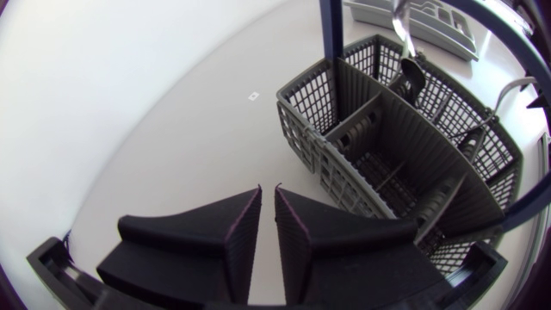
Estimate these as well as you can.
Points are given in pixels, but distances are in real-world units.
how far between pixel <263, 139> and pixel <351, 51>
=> approx. 17.7 cm
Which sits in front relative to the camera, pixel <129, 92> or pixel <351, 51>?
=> pixel <351, 51>
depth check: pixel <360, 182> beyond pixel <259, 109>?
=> no
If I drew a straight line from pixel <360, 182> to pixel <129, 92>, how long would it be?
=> approx. 53.7 cm
